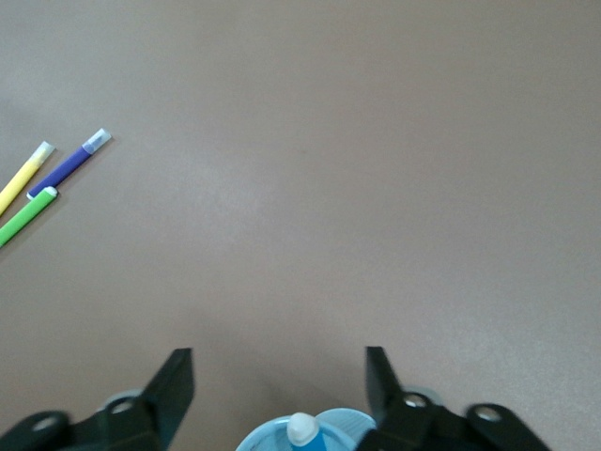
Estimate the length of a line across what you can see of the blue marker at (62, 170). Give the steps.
Physical size ≈ 12.9 cm
Endpoints: (30, 199), (106, 132)
Size in the image = √((106 - 30)² + (199 - 132)²) = 101 px
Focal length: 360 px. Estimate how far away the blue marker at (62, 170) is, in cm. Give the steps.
Depth = focal length × physical size / size in the image = 360 × 12.9 / 101 = 46.0 cm
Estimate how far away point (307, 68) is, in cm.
41.0
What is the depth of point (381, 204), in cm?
31.8
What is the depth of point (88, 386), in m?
0.342
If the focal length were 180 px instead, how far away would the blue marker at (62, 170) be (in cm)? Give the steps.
Depth = focal length × physical size / size in the image = 180 × 12.9 / 101 = 23.0 cm
